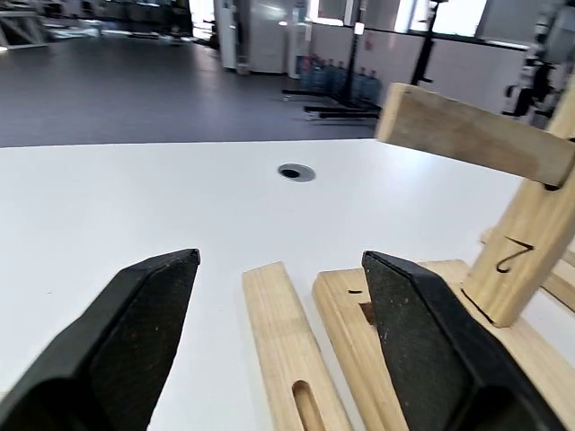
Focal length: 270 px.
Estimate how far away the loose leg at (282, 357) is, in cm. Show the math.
Physical size ≈ 3.8 cm
Edges: (259, 367), (316, 344)
Size in the image = √((316 - 259)² + (367 - 344)²) = 61 px
Depth = focal length · physical size / size in the image = 270 · 3.8 / 61 = 16.8 cm
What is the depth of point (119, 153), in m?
0.394
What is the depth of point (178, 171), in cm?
37.2
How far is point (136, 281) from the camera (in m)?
0.066
